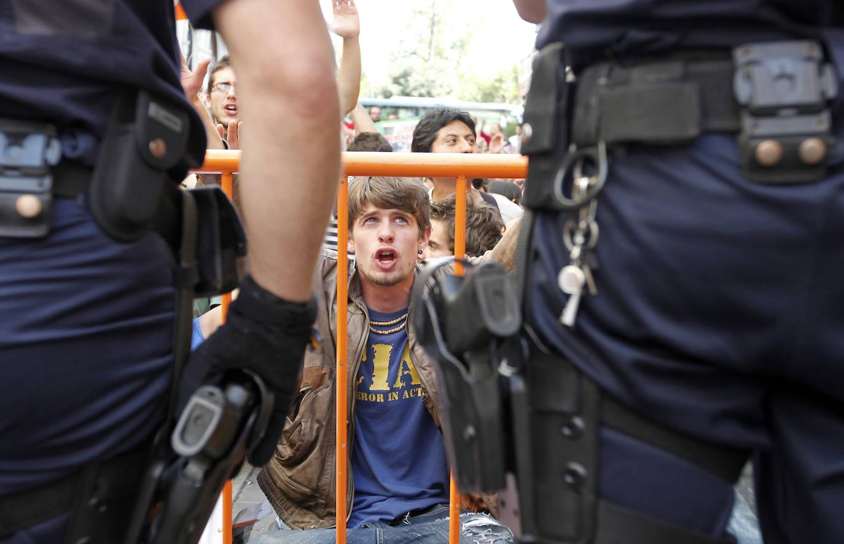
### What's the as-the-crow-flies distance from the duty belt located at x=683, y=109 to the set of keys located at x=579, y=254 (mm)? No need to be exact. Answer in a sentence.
The duty belt located at x=683, y=109 and the set of keys located at x=579, y=254 are 157 millimetres apart.

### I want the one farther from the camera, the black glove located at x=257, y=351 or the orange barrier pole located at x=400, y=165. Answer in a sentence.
Of the black glove located at x=257, y=351 and the orange barrier pole located at x=400, y=165, the more distant from the viewpoint is the orange barrier pole.

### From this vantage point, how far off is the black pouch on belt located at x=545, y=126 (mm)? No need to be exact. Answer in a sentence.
The camera is separated from the black pouch on belt located at x=545, y=126 by 950 millimetres.

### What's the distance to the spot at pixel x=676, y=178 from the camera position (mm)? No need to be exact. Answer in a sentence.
The depth of the spot at pixel x=676, y=178 is 876 millimetres.

